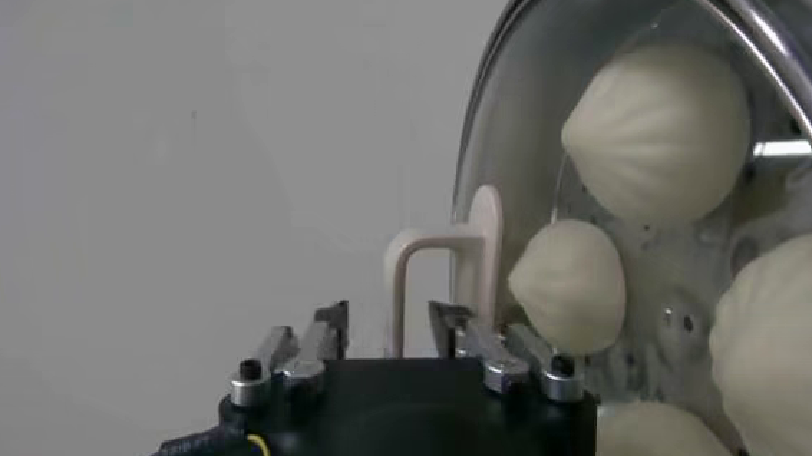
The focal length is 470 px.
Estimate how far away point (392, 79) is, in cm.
49.7
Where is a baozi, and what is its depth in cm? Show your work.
Pixel: (654, 129)
Edge pixels: (589, 86), (735, 179)
Size in pixels = √((735 - 589)² + (179 - 86)²) = 173 px
Actual size ≈ 6.7 cm
Distance = focal length · actual size / size in pixels = 470 · 6.7 / 173 = 18.2 cm
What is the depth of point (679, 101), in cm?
17.9
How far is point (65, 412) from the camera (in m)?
0.521
